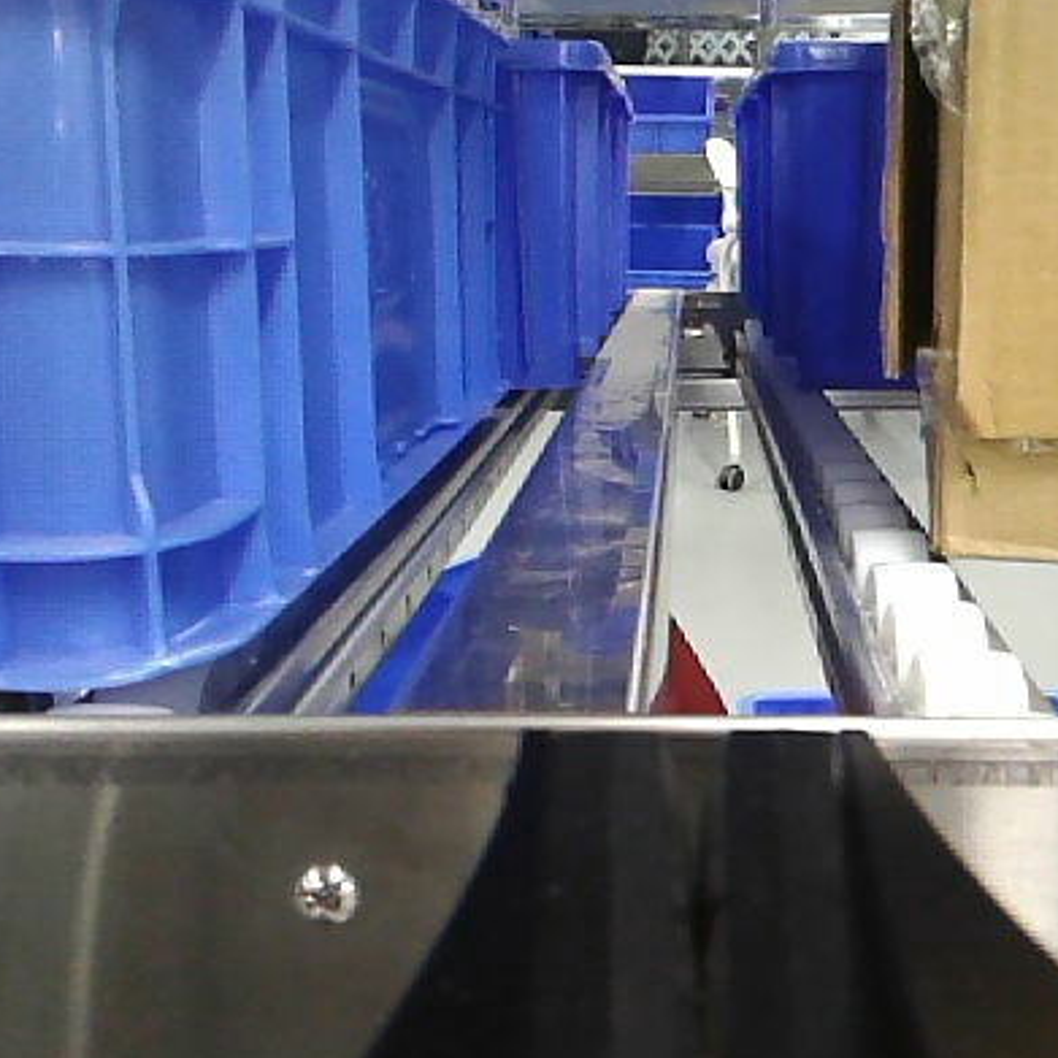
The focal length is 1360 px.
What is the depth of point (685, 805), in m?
0.095
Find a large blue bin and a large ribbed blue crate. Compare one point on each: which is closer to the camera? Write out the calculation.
Large blue bin: at (564, 109), depth ≈ 64.1 cm
Large ribbed blue crate: at (161, 163), depth ≈ 25.1 cm
Comparison: 25.1 < 64.1
Answer: large ribbed blue crate
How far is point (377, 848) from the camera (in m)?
0.193
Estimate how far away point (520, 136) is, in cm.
63.8
